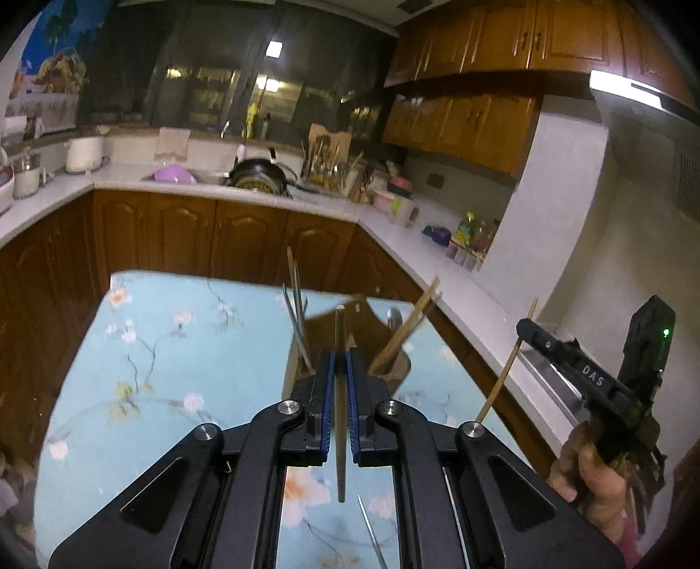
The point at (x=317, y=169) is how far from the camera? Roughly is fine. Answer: approximately 152 cm
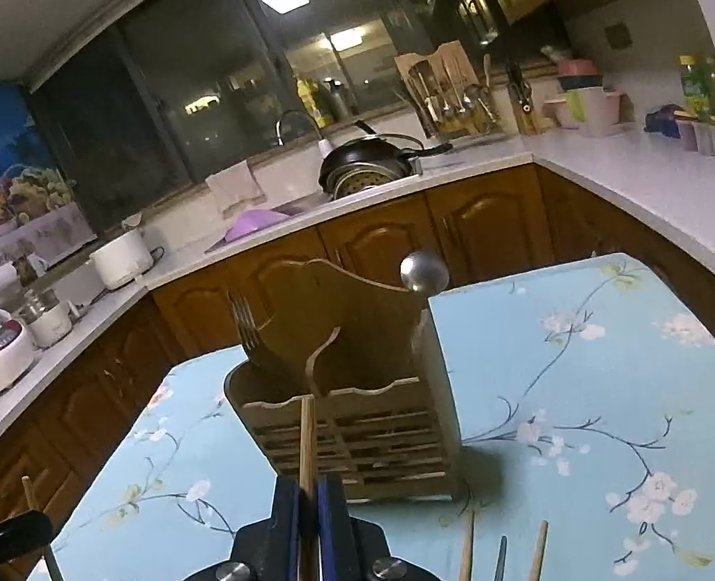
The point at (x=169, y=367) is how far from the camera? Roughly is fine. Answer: approximately 152 cm
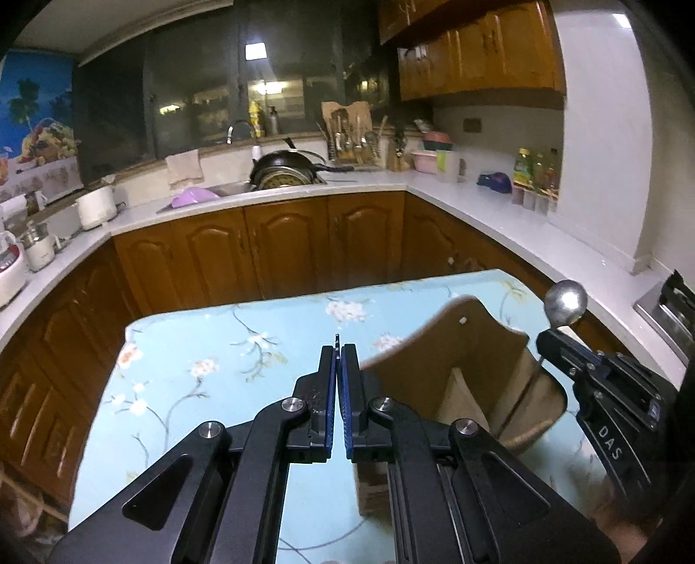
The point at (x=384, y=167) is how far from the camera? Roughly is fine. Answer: approximately 147 cm
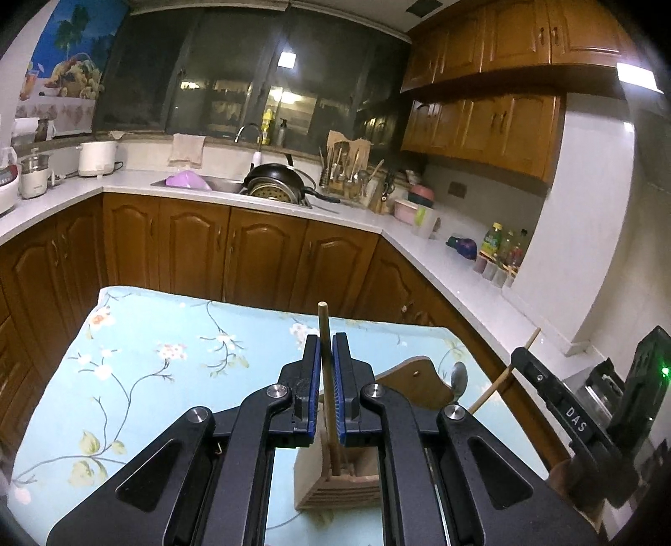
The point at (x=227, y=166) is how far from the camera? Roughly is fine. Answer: approximately 145 cm
